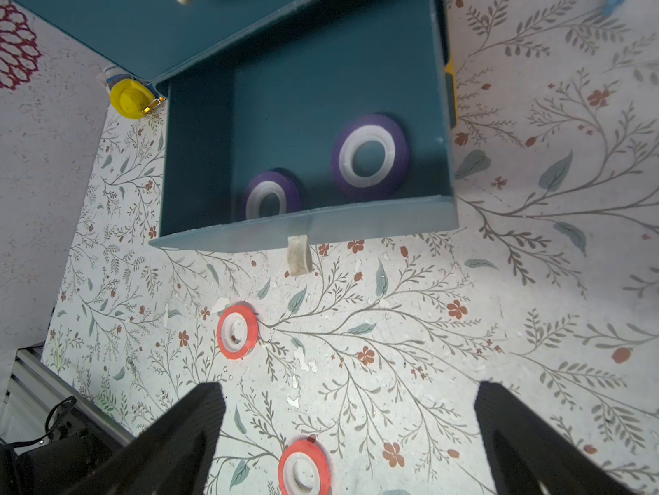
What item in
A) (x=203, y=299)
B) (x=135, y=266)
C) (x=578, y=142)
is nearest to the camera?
(x=578, y=142)

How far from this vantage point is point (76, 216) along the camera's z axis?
632 millimetres

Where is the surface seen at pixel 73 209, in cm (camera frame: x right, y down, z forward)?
(-54.0, -7.5, 62.5)

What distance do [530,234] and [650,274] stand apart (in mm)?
72

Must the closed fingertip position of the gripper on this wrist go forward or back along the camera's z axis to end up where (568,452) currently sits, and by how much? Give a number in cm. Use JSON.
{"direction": "back", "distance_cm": 3.4}

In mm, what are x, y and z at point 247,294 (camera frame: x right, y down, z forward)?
(-94, 51, 332)

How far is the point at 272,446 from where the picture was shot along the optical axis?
0.944 feet

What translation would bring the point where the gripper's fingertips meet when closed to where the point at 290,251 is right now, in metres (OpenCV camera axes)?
(-0.031, -0.047, 0.073)

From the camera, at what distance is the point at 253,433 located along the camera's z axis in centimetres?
30.1

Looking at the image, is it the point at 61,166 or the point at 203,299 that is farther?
the point at 61,166

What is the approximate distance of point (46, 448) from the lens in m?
0.385

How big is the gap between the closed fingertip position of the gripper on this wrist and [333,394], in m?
0.186

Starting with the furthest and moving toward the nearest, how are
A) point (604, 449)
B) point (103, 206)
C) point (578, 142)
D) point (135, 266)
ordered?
point (103, 206)
point (135, 266)
point (578, 142)
point (604, 449)

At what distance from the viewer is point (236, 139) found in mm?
251

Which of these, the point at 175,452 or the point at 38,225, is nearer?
the point at 175,452

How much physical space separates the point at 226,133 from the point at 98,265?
0.410 metres

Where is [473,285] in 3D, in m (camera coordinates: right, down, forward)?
(0.118, 0.029, 0.219)

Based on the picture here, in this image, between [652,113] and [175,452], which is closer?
[175,452]

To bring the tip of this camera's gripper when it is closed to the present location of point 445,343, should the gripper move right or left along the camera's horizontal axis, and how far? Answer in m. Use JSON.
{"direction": "right", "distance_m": 0.089}

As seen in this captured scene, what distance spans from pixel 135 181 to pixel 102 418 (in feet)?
1.098

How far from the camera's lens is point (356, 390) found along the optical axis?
0.832ft

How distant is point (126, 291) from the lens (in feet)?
1.466

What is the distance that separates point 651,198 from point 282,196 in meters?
0.259

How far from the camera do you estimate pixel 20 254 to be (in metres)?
0.574

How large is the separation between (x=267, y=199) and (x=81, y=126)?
0.648 m

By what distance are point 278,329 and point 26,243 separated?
0.603m

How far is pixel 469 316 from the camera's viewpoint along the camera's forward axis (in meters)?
0.217
